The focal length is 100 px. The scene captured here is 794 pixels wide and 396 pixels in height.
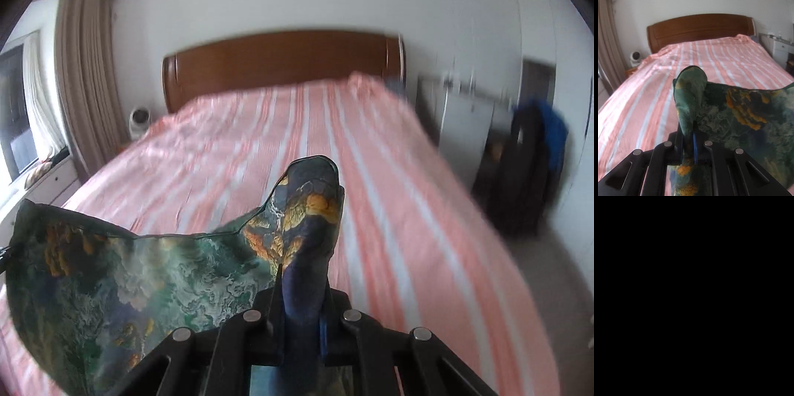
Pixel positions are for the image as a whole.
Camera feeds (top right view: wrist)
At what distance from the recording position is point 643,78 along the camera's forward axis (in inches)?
30.41

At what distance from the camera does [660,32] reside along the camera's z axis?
4.450 ft

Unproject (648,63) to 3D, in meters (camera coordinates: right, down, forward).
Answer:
(-0.670, -0.497, 1.245)

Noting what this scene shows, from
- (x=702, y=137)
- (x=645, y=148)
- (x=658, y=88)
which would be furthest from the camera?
(x=658, y=88)

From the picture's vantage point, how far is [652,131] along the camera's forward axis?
0.337 meters

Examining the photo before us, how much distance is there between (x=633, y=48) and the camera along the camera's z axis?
1.569 meters

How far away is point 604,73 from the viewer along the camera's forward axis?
46.90 inches

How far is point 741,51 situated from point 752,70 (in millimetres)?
582

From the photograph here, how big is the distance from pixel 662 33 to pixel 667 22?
0.212 meters

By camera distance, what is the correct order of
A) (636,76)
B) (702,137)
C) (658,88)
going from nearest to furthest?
(702,137) < (658,88) < (636,76)

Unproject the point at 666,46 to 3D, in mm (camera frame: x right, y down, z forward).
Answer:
(-487, -878, 1476)

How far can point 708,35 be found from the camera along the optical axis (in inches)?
52.88

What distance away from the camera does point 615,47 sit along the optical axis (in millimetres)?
1320

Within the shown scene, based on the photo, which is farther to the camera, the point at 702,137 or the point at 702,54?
the point at 702,54

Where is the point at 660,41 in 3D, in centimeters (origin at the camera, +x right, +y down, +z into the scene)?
(-57.9, -98.4, 143.7)

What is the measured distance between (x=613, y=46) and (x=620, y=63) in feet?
1.358

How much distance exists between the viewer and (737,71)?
715 millimetres

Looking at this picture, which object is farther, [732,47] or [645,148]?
[732,47]

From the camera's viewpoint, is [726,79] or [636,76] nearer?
[726,79]

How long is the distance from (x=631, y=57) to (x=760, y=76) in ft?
6.598

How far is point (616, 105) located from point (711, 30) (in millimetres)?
1569

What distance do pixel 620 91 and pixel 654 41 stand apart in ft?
4.021

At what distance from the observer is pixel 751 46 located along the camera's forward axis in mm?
1179
